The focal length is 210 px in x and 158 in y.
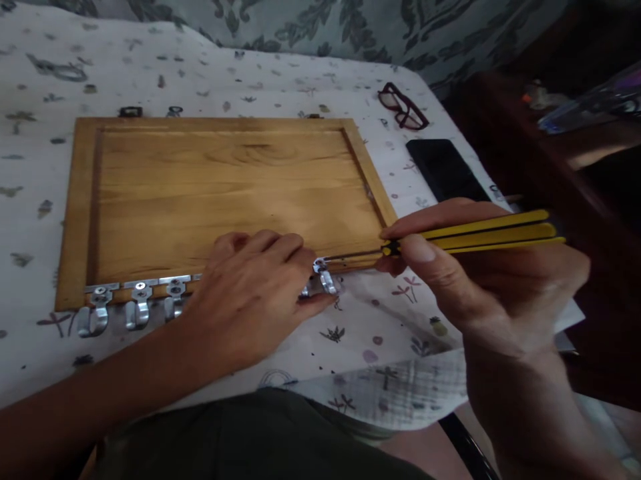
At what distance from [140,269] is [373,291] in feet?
0.78

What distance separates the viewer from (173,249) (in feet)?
0.61

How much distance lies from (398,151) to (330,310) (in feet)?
1.05

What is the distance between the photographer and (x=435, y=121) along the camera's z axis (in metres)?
0.43

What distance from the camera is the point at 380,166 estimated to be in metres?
0.33

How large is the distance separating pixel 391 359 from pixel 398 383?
177 millimetres

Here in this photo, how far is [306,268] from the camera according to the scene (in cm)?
14.5

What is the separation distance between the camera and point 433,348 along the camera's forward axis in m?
0.24

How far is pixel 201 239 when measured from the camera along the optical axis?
0.649ft

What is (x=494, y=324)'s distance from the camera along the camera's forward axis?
124mm

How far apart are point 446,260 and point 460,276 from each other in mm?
13

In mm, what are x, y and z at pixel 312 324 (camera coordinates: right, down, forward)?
(-10, 112, 212)

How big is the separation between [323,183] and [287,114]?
6.60 inches

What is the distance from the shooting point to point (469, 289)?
0.397 ft

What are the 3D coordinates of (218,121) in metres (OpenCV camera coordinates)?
(-0.130, -0.200, 0.248)

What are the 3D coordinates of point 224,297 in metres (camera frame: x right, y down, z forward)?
(-0.060, 0.048, 0.123)

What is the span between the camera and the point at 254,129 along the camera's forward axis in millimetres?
266

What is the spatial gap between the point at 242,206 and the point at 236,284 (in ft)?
0.44
